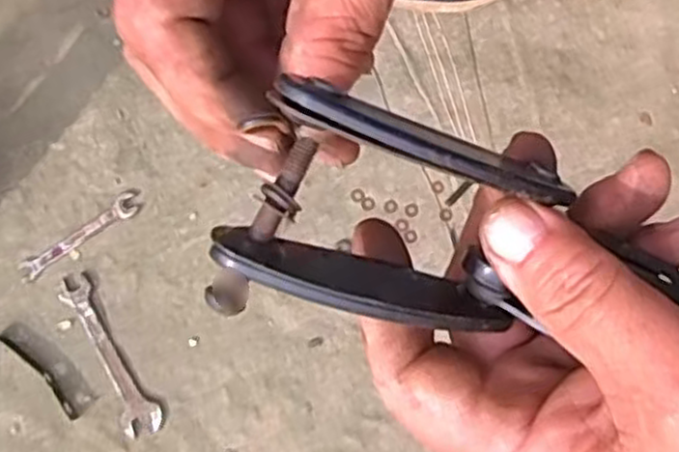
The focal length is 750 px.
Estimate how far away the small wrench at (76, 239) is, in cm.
67.7
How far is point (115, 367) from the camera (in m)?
0.645
